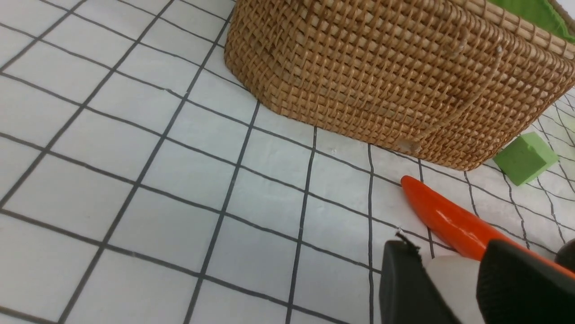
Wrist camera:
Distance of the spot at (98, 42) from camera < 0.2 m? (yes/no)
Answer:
no
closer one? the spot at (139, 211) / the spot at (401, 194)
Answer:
the spot at (139, 211)
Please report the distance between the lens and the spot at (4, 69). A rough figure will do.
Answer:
0.23 m
